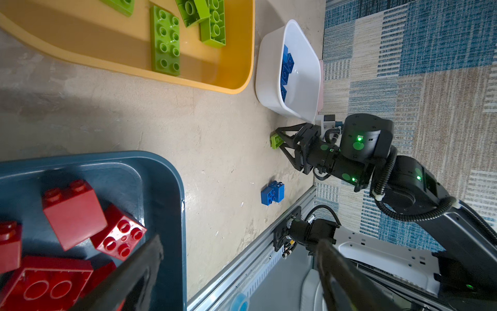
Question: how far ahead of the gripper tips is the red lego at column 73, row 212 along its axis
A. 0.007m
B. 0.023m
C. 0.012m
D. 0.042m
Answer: D.

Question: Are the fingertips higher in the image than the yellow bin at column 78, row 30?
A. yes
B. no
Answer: B.

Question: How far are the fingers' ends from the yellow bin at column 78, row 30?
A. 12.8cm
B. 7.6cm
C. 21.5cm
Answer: C.

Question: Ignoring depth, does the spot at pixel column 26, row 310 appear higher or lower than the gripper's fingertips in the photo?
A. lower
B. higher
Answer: A.

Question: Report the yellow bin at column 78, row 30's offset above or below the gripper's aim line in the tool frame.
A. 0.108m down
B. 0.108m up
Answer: B.

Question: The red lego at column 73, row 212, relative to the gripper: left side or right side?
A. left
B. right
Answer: A.

